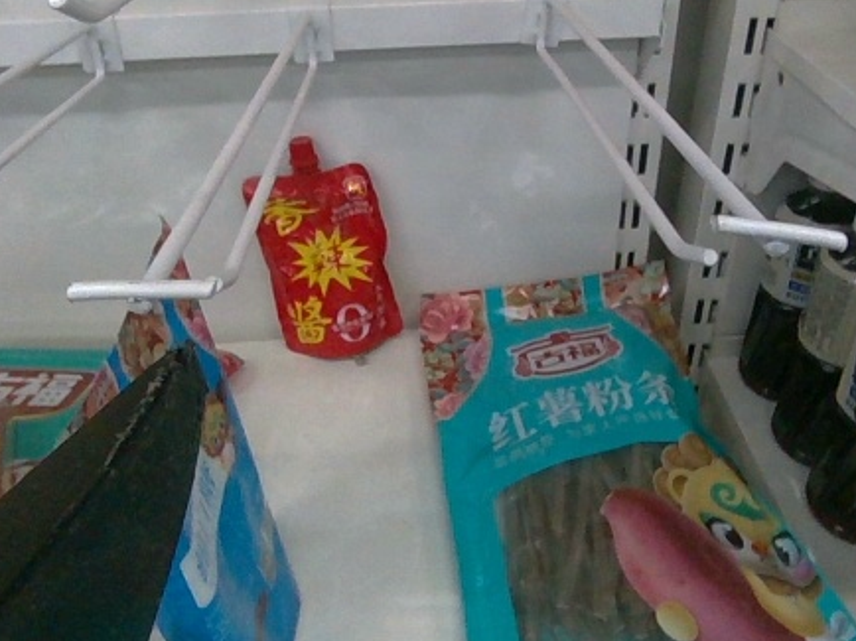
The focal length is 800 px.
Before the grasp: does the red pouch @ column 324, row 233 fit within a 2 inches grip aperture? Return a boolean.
False

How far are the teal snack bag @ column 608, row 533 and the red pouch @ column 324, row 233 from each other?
0.285 meters.

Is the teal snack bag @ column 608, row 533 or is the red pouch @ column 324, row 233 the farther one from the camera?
The red pouch.

